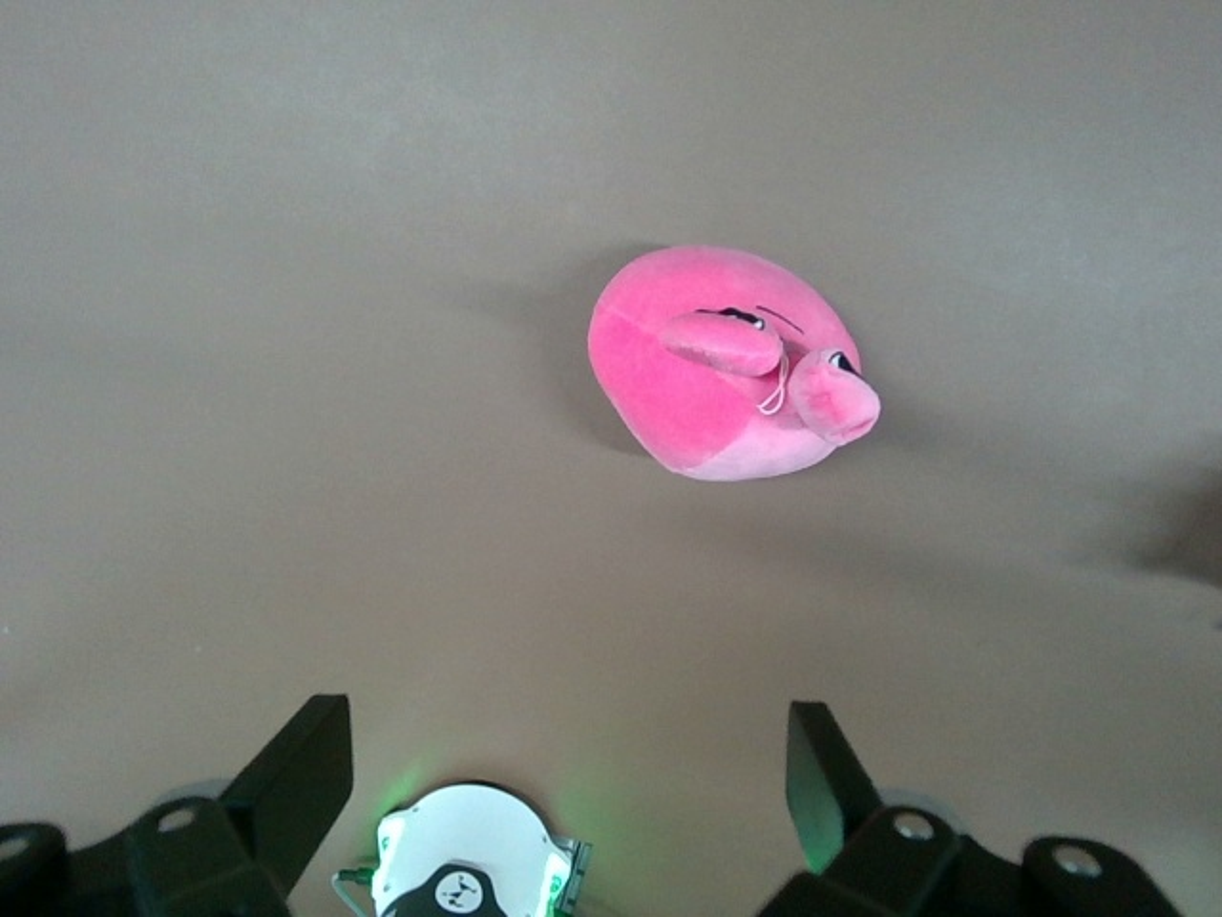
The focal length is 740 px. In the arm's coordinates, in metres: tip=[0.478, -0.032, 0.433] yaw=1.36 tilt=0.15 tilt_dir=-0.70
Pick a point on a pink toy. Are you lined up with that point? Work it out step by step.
Pink toy: pixel (722, 362)
Where the gripper would land: (640, 428)
Gap right in the image ≈ 0.050 m
Gap up in the image ≈ 0.066 m
Image right, in the arm's axes = (cos(yaw), sin(yaw)) = (cos(1.36), sin(1.36)) = (0.209, 0.978)
Image up, in the arm's axes = (-sin(yaw), cos(yaw)) = (-0.978, 0.209)
Move = gap right * image right + gap up * image up = 0.050 * (0.209, 0.978) + 0.066 * (-0.978, 0.209) = (-0.054, 0.063) m
New position = tip + move = (0.478, -0.032) + (-0.054, 0.063) = (0.424, 0.031) m
Length of the move = sqrt((-0.054)^2 + 0.063^2) = 0.083 m
Lined up (within 0.02 m)? 0.083 >= 0.02, so no
